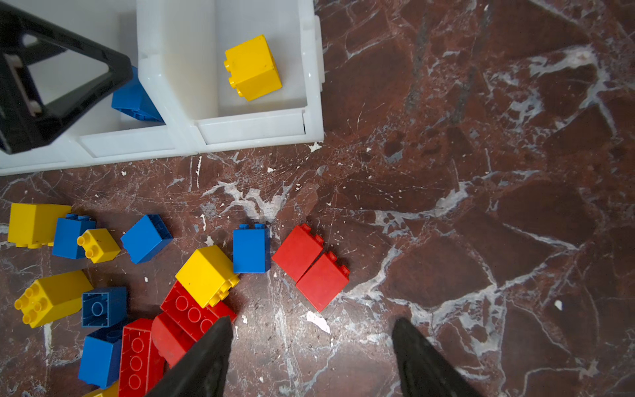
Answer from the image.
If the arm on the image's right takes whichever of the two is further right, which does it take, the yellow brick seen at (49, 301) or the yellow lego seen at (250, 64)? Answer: the yellow lego
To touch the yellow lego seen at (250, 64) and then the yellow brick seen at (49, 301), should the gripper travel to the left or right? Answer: left
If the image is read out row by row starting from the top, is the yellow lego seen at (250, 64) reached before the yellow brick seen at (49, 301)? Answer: yes
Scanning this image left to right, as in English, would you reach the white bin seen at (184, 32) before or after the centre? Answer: before
